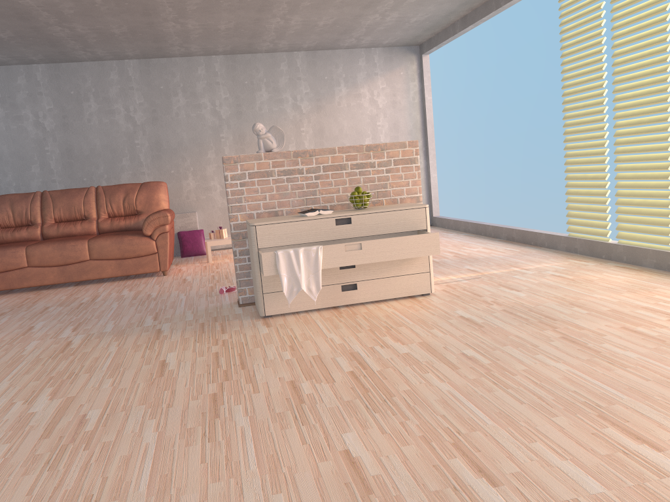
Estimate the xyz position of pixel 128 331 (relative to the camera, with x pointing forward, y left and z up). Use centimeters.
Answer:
(367, 131, -51)

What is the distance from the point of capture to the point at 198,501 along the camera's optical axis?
164 cm

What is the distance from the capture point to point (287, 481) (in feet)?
5.58

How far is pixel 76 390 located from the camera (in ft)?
8.72

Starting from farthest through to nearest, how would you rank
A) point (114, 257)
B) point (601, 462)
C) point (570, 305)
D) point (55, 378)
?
1. point (114, 257)
2. point (570, 305)
3. point (55, 378)
4. point (601, 462)

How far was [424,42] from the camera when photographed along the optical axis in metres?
7.67

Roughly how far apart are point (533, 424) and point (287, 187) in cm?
258

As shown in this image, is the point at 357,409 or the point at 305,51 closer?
the point at 357,409

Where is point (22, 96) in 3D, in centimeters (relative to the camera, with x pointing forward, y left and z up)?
(693, 373, 185)

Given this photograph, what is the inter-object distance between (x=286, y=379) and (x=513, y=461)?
113 cm

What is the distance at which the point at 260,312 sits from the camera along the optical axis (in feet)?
12.1

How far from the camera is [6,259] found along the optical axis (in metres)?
5.48

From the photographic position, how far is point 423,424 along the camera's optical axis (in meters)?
1.99

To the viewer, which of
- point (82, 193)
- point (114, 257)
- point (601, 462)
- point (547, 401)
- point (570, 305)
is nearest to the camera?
point (601, 462)

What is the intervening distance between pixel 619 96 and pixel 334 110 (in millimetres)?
4101

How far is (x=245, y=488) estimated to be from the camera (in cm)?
168

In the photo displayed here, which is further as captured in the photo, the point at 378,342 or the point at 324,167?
the point at 324,167

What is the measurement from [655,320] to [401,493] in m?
1.98

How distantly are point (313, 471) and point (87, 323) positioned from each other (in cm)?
282

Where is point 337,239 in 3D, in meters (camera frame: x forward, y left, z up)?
(3.73, -0.01, 0.07)

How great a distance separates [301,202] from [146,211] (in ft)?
9.55

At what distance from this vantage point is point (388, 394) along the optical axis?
2279 mm
